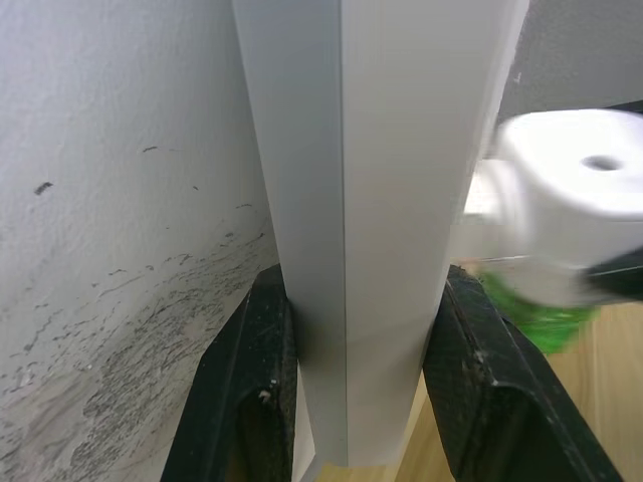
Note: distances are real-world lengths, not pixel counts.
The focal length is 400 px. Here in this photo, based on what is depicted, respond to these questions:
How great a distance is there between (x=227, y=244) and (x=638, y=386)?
0.436m

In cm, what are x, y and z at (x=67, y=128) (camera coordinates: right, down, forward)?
(-4.4, -2.0, 6.8)

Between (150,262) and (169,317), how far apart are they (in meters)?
0.020

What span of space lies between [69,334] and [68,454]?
3.4 centimetres

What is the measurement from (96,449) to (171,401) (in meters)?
0.023

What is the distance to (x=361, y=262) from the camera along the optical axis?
6.2cm

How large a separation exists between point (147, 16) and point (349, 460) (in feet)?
0.391

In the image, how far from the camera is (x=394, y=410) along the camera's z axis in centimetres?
9.3

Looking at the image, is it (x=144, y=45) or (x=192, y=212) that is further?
(x=192, y=212)

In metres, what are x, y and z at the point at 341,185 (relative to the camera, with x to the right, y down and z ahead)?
(0.003, -0.008, 0.056)

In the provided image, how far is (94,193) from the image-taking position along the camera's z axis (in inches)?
2.99

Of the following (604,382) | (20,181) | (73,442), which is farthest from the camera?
(604,382)

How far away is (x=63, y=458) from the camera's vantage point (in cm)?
9.3

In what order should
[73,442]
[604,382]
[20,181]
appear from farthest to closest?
1. [604,382]
2. [73,442]
3. [20,181]

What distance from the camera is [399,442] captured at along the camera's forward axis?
10.7 centimetres

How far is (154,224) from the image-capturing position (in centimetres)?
8.9

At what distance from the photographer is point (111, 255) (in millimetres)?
84

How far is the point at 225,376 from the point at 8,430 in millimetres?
54

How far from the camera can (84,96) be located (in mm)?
69

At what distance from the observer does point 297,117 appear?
0.172ft

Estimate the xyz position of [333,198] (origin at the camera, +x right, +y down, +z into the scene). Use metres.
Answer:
(0.002, -0.006, 0.057)

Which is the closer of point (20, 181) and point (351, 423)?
point (20, 181)
